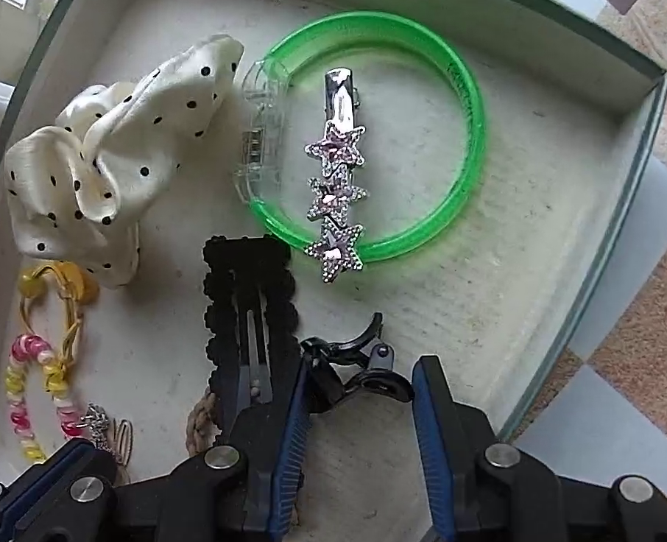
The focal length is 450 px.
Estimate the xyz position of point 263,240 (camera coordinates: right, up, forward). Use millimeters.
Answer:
(-21, 9, 136)

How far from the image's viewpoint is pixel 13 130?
151 mm

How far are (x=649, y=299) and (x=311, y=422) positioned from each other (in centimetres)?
11.6

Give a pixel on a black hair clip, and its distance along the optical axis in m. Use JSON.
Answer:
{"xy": [246, 316], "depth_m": 0.138}

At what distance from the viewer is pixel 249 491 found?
71 millimetres

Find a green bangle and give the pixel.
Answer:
(371, 146)

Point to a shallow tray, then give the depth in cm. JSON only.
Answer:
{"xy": [651, 124], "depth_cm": 8.5}

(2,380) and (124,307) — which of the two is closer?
(124,307)

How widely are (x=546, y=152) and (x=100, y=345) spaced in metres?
0.179

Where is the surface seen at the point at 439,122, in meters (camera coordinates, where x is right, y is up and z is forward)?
(0.032, 0.045, 0.130)

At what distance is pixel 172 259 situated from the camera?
0.156 m

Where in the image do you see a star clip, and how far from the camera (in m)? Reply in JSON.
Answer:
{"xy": [338, 180], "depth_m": 0.120}

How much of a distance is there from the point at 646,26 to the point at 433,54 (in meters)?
0.082

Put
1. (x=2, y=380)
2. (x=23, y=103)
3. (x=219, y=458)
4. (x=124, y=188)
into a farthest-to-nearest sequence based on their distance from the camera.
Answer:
(x=2, y=380), (x=23, y=103), (x=124, y=188), (x=219, y=458)

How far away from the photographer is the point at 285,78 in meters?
0.138

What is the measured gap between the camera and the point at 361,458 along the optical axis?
13.9 cm

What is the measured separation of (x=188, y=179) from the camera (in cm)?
15.4

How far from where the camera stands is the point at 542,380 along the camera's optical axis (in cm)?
9.4

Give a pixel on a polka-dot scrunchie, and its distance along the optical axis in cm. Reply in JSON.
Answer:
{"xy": [121, 154], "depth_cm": 10.3}

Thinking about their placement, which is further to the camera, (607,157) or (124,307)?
(124,307)

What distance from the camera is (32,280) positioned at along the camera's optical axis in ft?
0.563

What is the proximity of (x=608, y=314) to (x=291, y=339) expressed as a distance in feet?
0.326
